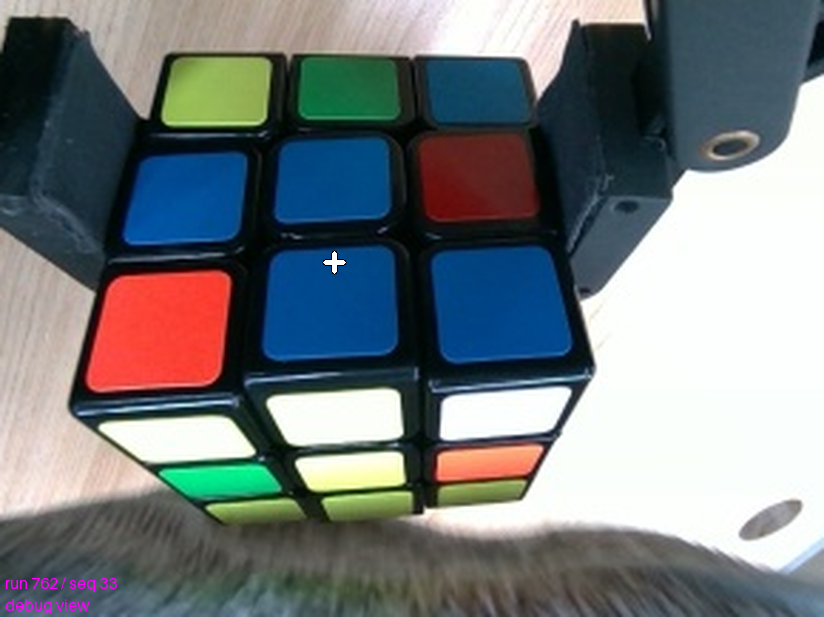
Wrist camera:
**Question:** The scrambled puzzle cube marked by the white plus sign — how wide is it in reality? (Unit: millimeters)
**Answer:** 58 mm

